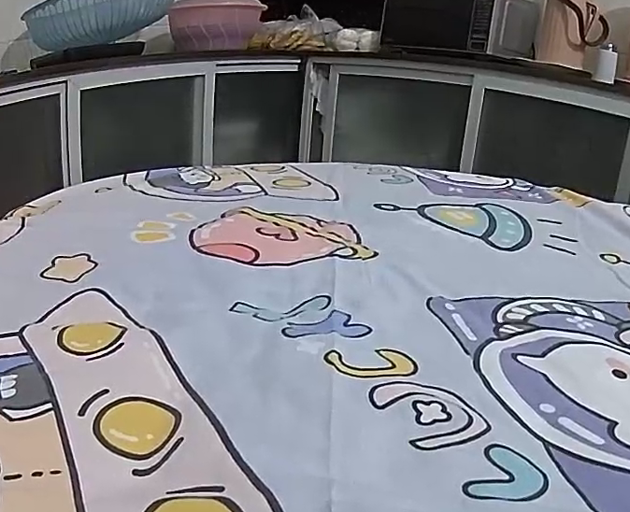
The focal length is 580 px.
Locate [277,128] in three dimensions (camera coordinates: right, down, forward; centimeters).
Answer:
(-15.3, -47.1, 208.4)

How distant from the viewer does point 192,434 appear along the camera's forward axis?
261mm

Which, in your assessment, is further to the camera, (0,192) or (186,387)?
(0,192)

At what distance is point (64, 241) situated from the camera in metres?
0.52

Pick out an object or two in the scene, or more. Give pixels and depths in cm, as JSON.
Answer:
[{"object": "cartoon-print cloth", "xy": [375, 451], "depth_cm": 24.5}]

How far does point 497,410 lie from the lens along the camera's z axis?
0.917 ft

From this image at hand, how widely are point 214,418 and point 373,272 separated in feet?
0.71

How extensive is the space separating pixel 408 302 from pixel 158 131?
4.927 ft

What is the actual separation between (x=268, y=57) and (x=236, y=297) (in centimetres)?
170.0

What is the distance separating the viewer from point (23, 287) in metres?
0.42

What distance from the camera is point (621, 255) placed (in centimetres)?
54.5

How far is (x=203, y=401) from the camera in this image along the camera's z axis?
28.8 cm

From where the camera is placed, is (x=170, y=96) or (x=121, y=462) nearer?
(x=121, y=462)

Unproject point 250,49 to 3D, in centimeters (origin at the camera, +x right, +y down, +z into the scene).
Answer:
(-25.4, -72.6, 192.3)

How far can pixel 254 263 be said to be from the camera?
47.4 centimetres

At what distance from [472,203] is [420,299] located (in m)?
0.32

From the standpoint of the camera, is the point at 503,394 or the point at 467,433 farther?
the point at 503,394

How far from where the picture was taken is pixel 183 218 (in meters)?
0.58
